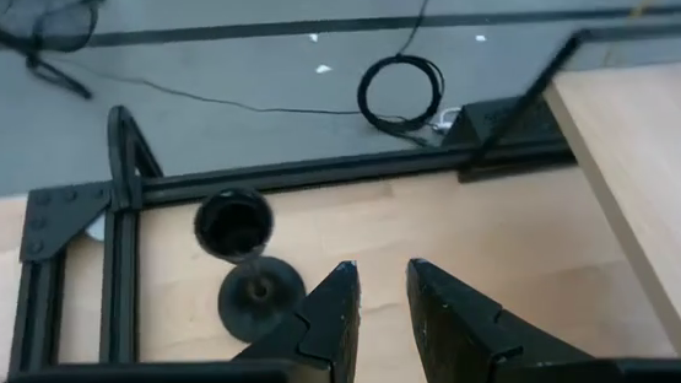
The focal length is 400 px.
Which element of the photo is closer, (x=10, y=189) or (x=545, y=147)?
(x=545, y=147)

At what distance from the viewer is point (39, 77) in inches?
54.79

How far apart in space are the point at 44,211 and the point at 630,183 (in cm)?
39.9

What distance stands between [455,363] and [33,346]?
0.308 metres

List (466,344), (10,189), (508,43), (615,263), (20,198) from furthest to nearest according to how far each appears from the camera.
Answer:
(508,43), (10,189), (615,263), (20,198), (466,344)

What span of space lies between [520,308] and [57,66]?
5.509 feet

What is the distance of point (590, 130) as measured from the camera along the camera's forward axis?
23.9 centimetres

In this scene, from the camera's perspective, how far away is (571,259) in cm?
36.2

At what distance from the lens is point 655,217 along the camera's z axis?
215mm

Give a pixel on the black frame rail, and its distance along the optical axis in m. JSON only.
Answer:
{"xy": [123, 255], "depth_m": 0.300}

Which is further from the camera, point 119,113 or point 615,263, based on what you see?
point 615,263

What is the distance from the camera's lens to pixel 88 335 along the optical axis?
285 millimetres

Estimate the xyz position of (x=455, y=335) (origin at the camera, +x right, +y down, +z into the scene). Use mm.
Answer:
(21, 26, 69)

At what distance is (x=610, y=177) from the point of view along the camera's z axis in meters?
0.225

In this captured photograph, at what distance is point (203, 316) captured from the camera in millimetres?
304

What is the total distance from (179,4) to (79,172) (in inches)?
32.17

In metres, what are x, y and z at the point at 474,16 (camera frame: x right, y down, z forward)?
(0.595, -0.776, 1.777)

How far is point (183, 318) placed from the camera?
0.988ft
